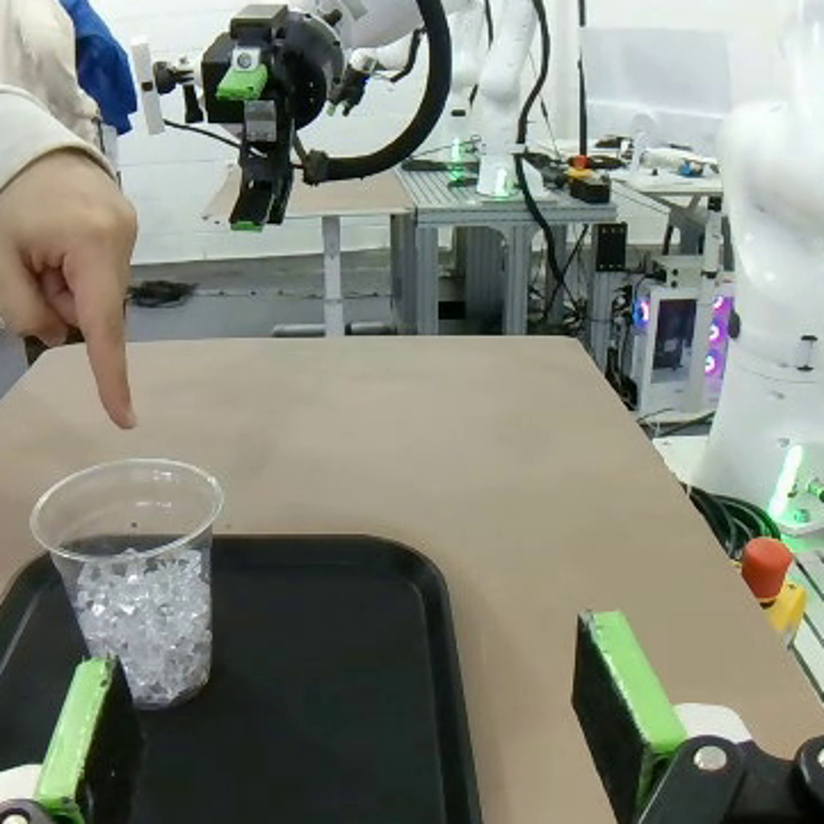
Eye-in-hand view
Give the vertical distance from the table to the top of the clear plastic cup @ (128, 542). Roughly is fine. 108 mm
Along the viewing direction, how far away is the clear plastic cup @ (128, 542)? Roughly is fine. 415 mm
